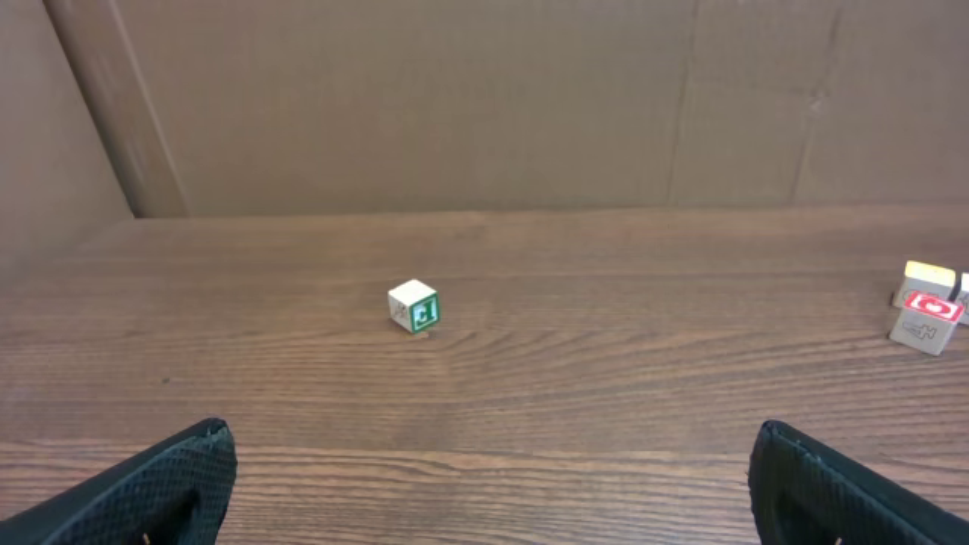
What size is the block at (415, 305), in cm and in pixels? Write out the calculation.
Real span ≈ 4.2 cm
Edge pixels: (391, 317), (436, 295)
Apparent span = sqrt((436 - 391)^2 + (317 - 295)^2) = 50 px
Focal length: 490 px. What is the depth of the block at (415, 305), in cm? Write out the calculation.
Depth = focal length * real span / apparent span = 490 * 4.2 / 50 = 41.2 cm
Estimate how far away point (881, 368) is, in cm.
34.0
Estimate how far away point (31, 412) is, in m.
0.347
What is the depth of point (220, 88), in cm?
60.2
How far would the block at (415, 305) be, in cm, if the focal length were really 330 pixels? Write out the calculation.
Depth = focal length * real span / apparent span = 330 * 4.2 / 50 = 27.7 cm
